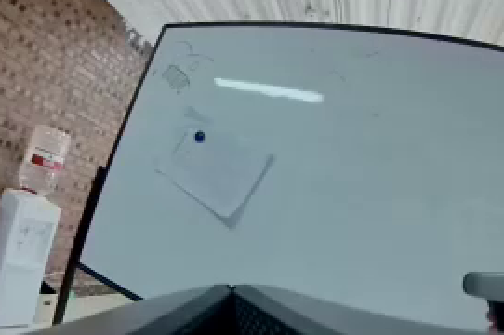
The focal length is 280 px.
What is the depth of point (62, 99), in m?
1.901
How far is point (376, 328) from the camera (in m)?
0.064
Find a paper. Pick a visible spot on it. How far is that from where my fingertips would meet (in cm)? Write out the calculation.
Where the fingertips would meet: at (236, 267), depth ≈ 11.0 cm
Paper: at (211, 164), depth ≈ 74.2 cm
Forward = object depth − fingertip depth = 74.2 − 11.0 = 63.2 cm
Right of the fingertips ≈ -2.5 cm
Down from the fingertips ≈ 1.7 cm
Distance = √(forward² + right² + down²) = √(63.2² + (-2.5)² + 1.7²) = 63.3 cm
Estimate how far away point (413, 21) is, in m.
1.743
